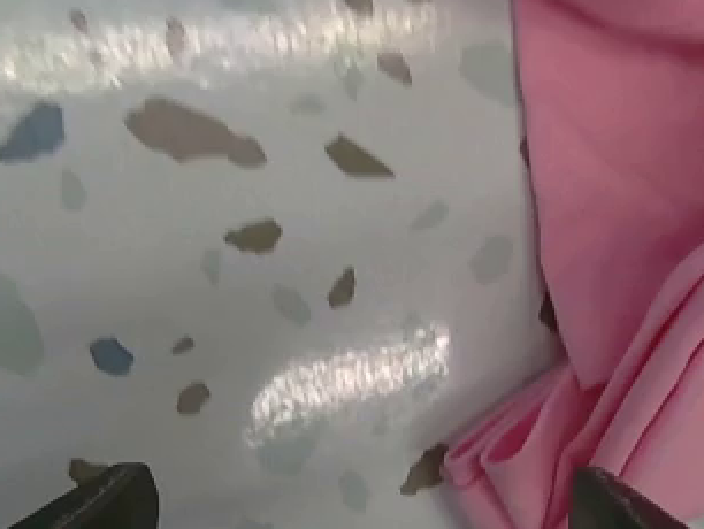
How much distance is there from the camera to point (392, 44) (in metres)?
0.220

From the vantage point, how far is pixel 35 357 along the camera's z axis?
193 mm

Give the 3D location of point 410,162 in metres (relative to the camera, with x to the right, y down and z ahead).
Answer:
(0.015, -0.025, 0.223)

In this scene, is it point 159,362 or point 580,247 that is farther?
point 580,247

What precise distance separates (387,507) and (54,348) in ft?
0.296

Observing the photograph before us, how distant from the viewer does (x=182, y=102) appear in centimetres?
20.2

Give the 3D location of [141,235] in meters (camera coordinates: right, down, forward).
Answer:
(-0.046, -0.006, 0.200)

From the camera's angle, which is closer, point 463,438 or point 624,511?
point 624,511

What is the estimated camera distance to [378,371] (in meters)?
0.223

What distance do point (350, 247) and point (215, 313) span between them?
0.120 ft

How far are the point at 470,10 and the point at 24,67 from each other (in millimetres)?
106

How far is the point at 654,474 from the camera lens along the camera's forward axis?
22.0 cm

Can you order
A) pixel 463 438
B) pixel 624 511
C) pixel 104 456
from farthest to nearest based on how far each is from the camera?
1. pixel 463 438
2. pixel 104 456
3. pixel 624 511

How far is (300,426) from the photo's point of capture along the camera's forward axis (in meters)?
0.216

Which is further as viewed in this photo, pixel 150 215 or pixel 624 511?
pixel 150 215

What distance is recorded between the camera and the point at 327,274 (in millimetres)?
217

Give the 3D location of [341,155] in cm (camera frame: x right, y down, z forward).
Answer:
(-0.2, -2.6, 21.7)

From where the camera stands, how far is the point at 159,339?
0.664 ft

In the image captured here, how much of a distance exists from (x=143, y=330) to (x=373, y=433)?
0.205 feet

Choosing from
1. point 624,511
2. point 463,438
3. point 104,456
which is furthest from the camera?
point 463,438

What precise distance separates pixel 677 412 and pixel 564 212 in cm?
6.1

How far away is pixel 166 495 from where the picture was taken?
204mm

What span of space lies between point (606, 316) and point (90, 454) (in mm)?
133
